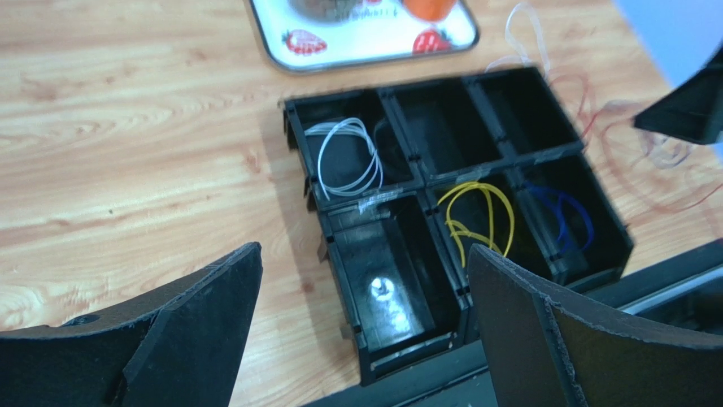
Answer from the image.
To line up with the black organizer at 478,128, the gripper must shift right.
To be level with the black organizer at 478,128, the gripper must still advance 30 centimeters.
